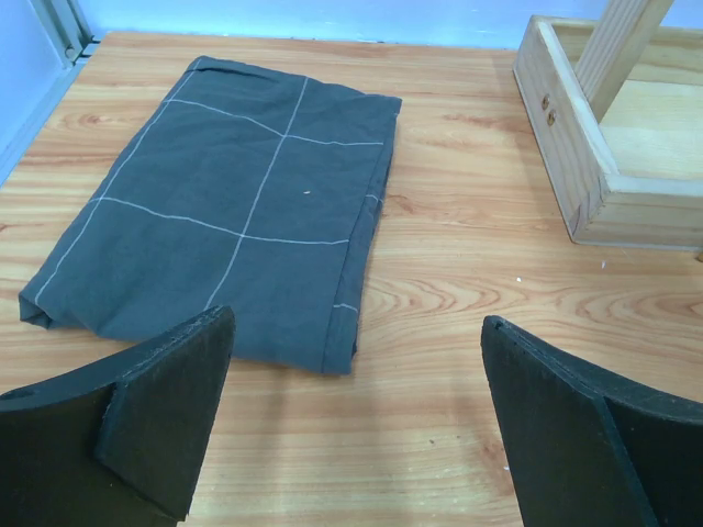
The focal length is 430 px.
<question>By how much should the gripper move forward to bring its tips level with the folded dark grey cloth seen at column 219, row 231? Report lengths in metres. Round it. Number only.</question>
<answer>0.10</answer>
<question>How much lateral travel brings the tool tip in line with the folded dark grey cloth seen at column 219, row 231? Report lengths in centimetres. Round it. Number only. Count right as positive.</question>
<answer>-8</answer>
